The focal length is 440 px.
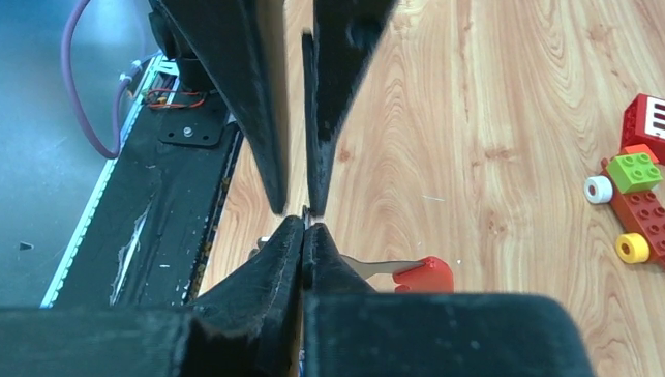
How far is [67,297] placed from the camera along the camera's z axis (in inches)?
15.80

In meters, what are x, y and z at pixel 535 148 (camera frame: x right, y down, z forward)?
(0.224, -0.044, 0.493)

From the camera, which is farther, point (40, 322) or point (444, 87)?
point (444, 87)

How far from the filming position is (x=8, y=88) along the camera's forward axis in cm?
53.9

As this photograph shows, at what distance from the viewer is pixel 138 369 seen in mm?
31

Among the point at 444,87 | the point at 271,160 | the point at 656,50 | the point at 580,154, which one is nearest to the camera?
the point at 271,160

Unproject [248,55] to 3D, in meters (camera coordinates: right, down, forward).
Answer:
(-0.020, -0.031, 0.102)

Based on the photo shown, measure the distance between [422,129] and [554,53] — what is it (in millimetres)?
226

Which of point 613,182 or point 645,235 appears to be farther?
point 613,182

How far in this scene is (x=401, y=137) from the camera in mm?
501

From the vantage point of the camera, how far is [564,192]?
1.523 ft

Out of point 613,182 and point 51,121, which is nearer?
point 613,182

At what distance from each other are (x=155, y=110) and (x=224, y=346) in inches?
20.65

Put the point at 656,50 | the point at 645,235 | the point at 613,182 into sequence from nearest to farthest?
the point at 645,235
the point at 613,182
the point at 656,50

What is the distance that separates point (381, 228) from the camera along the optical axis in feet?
1.453

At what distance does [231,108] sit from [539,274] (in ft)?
1.266

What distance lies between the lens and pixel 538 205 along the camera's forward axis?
456 millimetres

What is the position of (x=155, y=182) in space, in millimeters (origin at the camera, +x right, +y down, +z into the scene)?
(-188, -6, 466)

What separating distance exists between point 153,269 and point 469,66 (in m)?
0.437

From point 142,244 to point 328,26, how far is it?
1.290 feet

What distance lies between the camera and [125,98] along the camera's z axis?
529 mm

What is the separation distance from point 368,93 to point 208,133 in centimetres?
19.5

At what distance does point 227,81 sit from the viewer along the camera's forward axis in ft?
0.356
